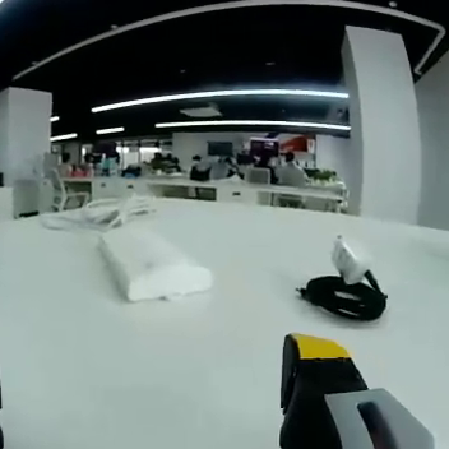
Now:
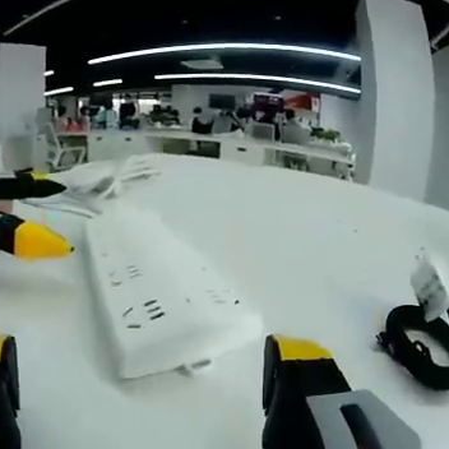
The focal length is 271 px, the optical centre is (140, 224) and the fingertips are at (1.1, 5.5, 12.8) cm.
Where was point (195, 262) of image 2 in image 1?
[188, 269]
